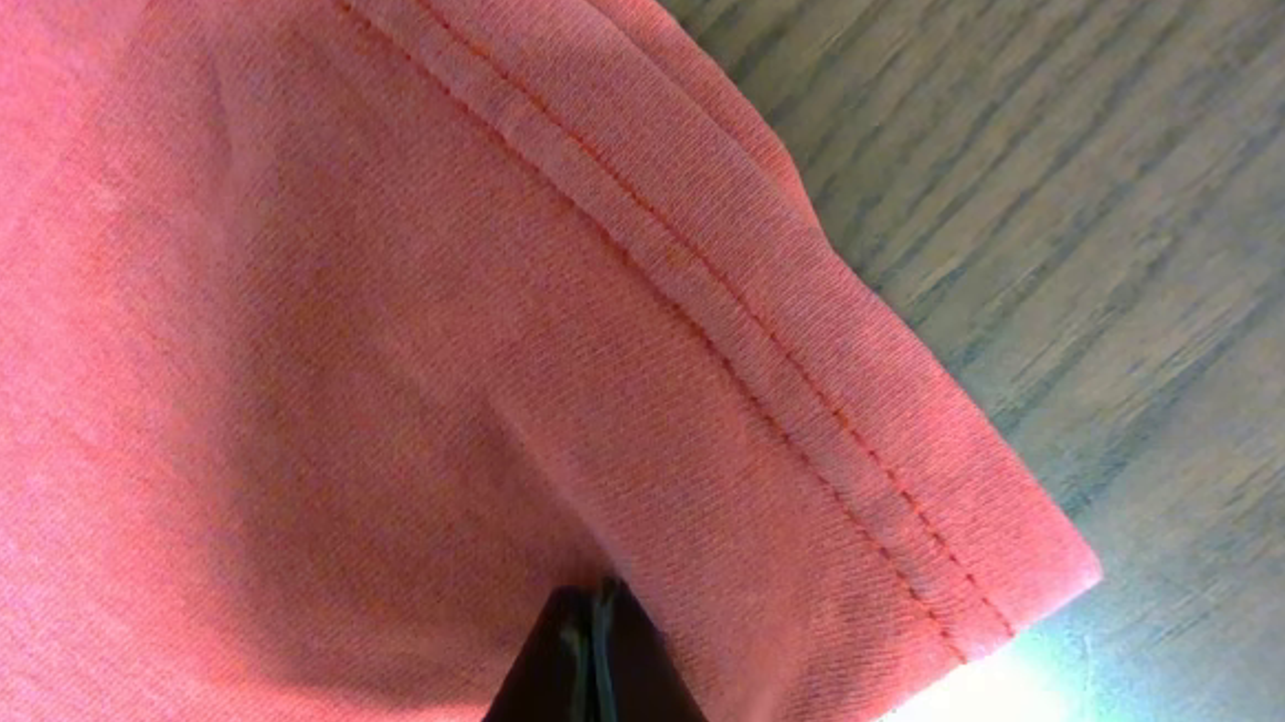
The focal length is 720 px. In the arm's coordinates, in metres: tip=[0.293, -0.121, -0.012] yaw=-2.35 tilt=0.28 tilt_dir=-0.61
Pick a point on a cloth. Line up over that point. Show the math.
Cloth: pixel (391, 336)
Spot straight below the gripper: (589, 629)
Offset right in the picture: about -0.025 m
Offset up in the picture: about 0.040 m
Picture right, in the arm's axes = (cos(yaw), sin(yaw)) = (cos(-2.35), sin(-2.35)) = (-0.703, -0.711)
Picture up, in the arm's axes = (-sin(yaw), cos(yaw)) = (0.711, -0.703)
Move = offset right * picture right + offset up * picture up = -0.025 * (-0.703, -0.711) + 0.040 * (0.711, -0.703) = (0.046, -0.010) m
Goal = tip + move = (0.293, -0.121) + (0.046, -0.010) = (0.339, -0.131) m
Length of the move = sqrt(0.046^2 + (-0.010)^2) = 0.047 m
Lined up before moving (within 0.02 m)? 0.047 >= 0.02, so no
